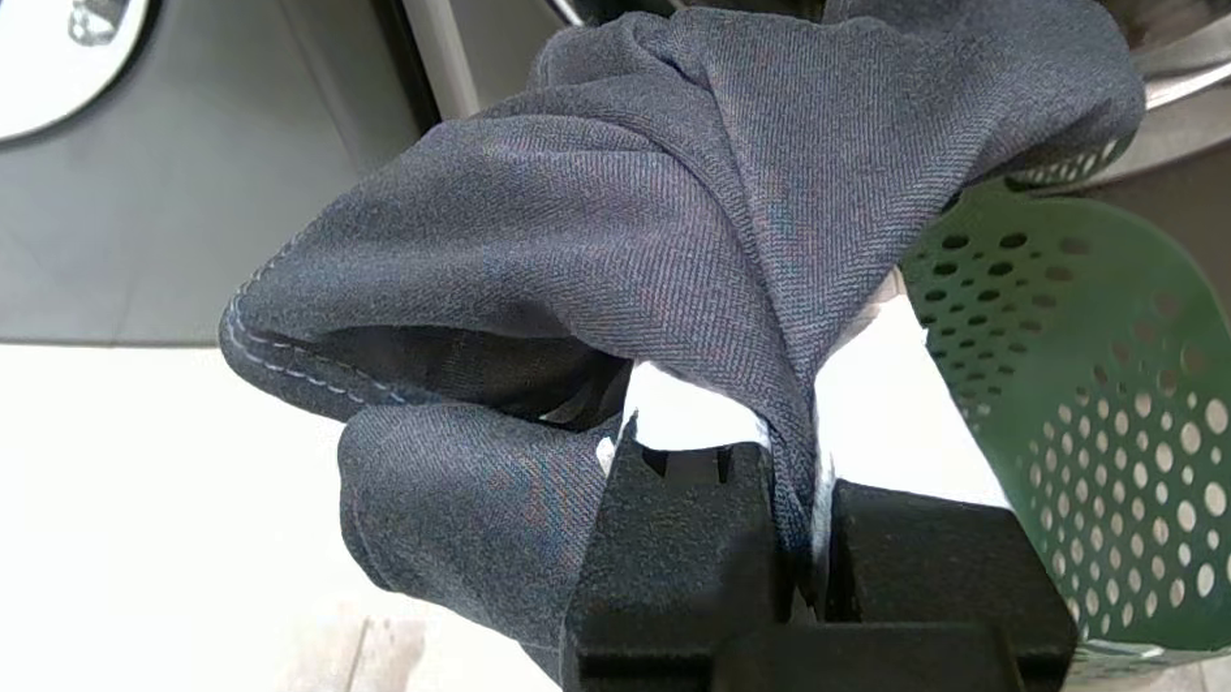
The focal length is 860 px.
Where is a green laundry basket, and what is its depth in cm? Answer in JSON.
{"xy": [1105, 391], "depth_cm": 60.3}
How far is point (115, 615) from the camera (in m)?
0.68
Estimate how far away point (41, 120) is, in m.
0.57
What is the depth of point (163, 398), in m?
0.80
